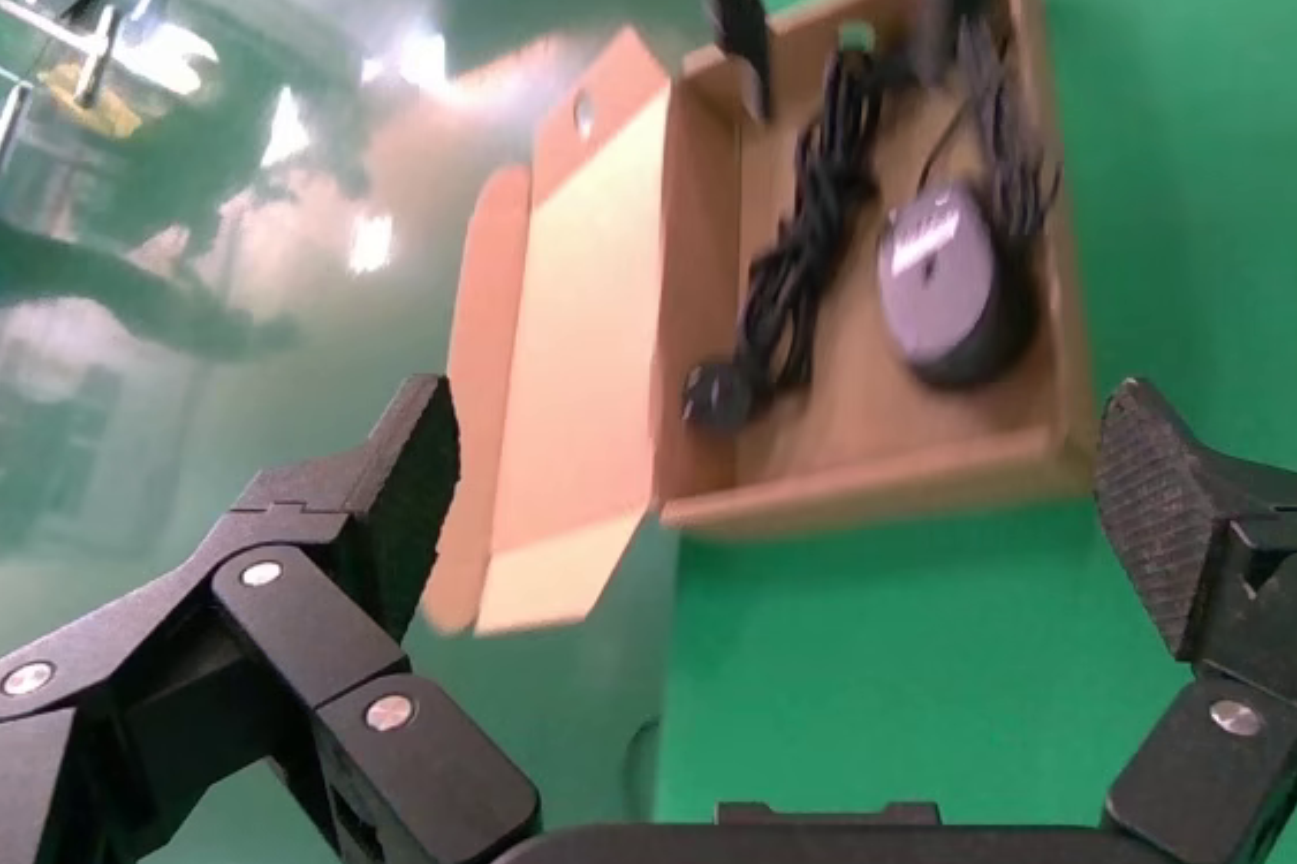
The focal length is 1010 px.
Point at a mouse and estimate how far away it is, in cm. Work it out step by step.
Pixel: (954, 289)
Endpoints: (894, 213), (1004, 369)
Apparent span = √((1004 − 894)² + (369 − 213)²) = 191 px
Physical span ≈ 7.9 cm
Distance = focal length × physical span / apparent span = 1010 × 7.9 / 191 = 41.8 cm
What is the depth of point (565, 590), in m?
0.516
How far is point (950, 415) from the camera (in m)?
0.419
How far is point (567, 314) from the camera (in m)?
0.585
